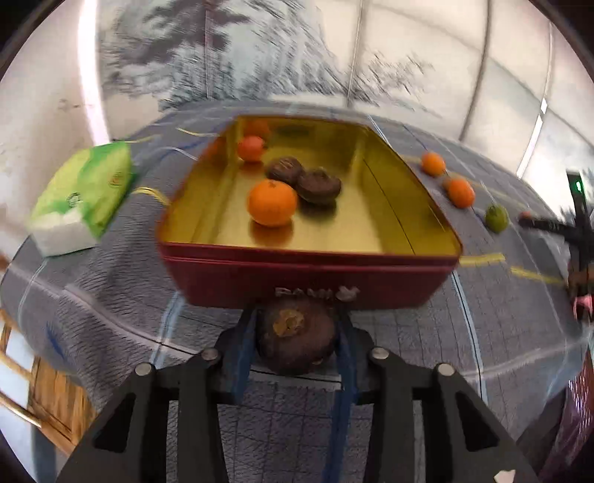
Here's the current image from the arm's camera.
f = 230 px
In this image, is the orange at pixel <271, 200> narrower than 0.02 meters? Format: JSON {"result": false}
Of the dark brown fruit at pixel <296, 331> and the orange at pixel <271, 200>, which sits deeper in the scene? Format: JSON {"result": "orange"}
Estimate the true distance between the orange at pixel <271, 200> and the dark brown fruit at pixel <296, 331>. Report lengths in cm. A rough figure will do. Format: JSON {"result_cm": 10}
